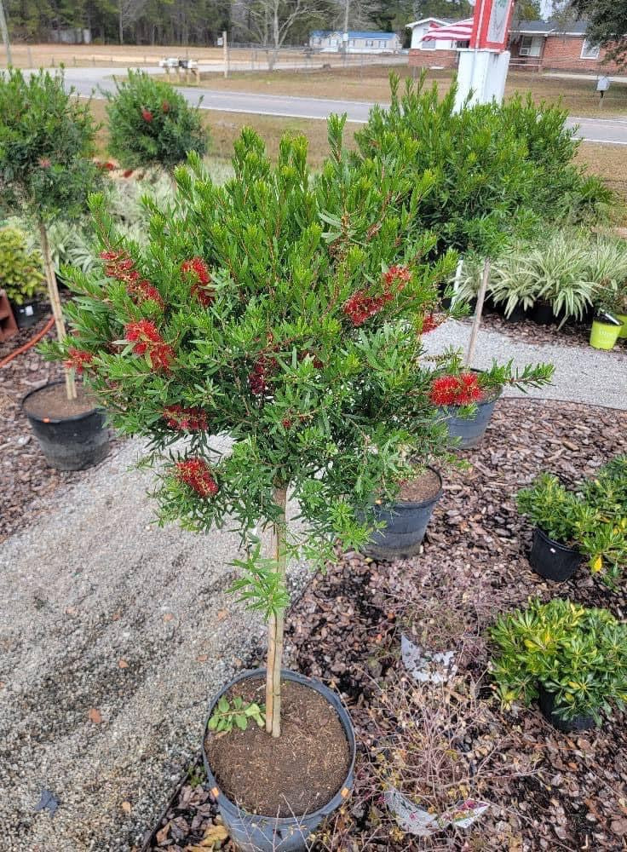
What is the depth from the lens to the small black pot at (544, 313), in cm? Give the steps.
Opposite edges: (529, 317), (555, 317)
Real size across the line of sight ≈ 30.0 cm
Size in pixels = 555 − 529 = 26 px
Focal length ≈ 580 px
Distance from the camera = focal length × real size / size in pixels = 580 × 30.0 / 26 = 669.2 cm
